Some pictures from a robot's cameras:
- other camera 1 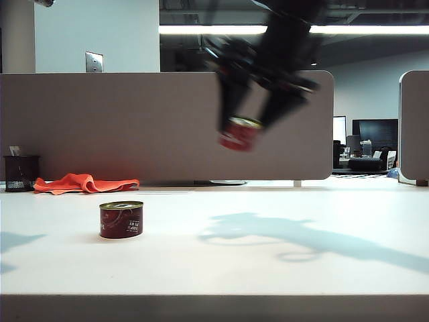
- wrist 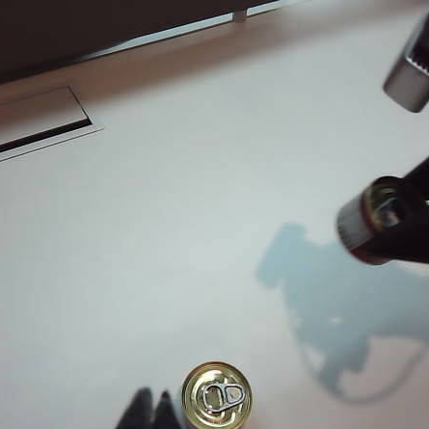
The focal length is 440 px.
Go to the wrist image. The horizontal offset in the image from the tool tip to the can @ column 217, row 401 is 2.2 centimetres to the right.
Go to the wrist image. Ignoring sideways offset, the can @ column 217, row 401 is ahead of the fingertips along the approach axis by 14.6 centimetres.
